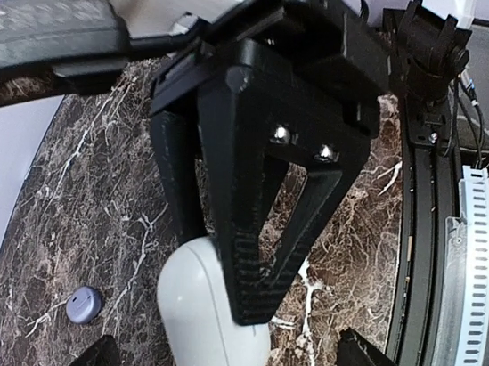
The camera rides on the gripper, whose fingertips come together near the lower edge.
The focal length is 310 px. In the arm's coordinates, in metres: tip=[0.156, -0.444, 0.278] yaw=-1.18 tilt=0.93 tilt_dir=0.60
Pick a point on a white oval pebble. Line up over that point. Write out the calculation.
White oval pebble: pixel (204, 332)
Spot straight below the gripper: (230, 351)
Offset right in the picture ≈ -0.007 m
Offset up in the picture ≈ 0.006 m
Picture right, in the arm's axes = (cos(yaw), sin(yaw)) = (cos(-1.18), sin(-1.18)) = (0.381, -0.925)
Picture up, in the arm's axes = (-sin(yaw), cos(yaw)) = (0.925, 0.381)
Move = offset right · picture right + offset up · picture up = -0.007 · (0.381, -0.925) + 0.006 · (0.925, 0.381) = (0.003, 0.009) m
Goal = tip + move = (0.156, -0.444) + (0.003, 0.009) = (0.159, -0.435) m
Length of the move = √(0.003² + 0.009²) = 0.009 m
Already lined up (within 0.02 m)? 0.009 < 0.02, so yes
